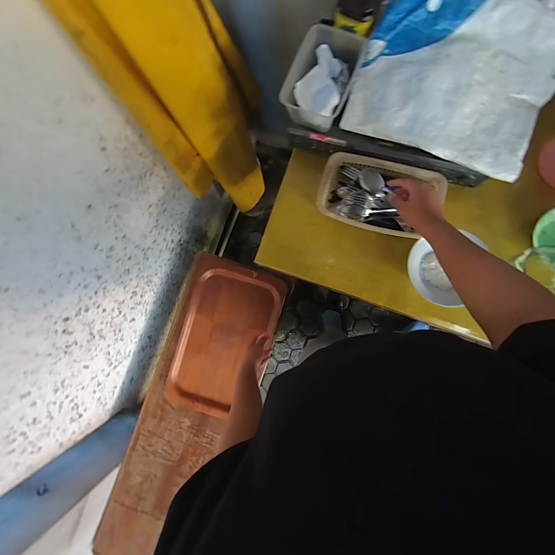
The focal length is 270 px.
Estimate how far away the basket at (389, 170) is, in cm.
60.2
